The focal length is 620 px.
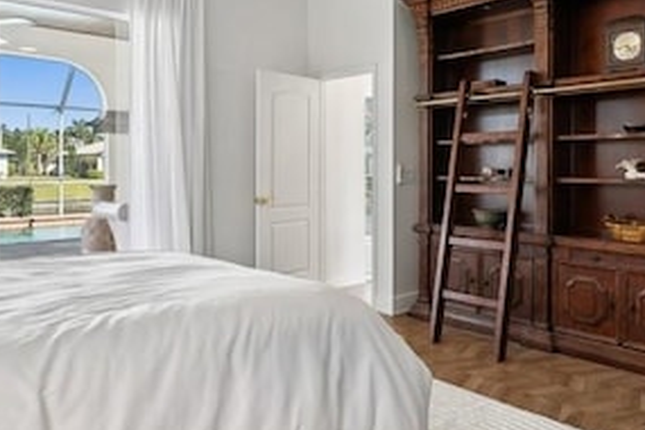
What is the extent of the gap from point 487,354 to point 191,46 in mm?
3156

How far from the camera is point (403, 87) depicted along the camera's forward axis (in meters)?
5.00

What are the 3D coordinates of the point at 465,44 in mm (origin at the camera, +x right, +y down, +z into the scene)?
(1208, -1444, 5038)

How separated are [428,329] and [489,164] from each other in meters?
1.39

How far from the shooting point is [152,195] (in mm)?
4654

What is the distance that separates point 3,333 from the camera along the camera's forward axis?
152 cm

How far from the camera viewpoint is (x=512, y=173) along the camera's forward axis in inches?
173

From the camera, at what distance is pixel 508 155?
4775 mm

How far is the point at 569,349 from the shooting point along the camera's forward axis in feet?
13.2

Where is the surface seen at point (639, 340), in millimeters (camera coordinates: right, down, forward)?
(1914, 742, 3687)

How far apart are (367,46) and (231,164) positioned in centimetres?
151

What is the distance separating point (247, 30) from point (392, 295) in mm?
2550

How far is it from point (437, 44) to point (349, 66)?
0.79 metres

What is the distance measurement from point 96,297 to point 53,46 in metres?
3.28

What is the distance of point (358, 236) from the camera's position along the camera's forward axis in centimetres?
672

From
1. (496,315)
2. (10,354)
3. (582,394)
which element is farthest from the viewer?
(496,315)

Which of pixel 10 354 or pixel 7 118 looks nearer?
pixel 10 354

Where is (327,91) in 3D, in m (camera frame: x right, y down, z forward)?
(0.06, -1.24, 6.08)

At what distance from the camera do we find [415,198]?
5182mm

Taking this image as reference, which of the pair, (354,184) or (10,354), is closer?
(10,354)

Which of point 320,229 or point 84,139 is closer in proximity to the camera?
point 84,139

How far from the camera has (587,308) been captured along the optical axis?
3953mm

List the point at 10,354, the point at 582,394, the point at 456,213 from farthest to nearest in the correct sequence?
the point at 456,213
the point at 582,394
the point at 10,354
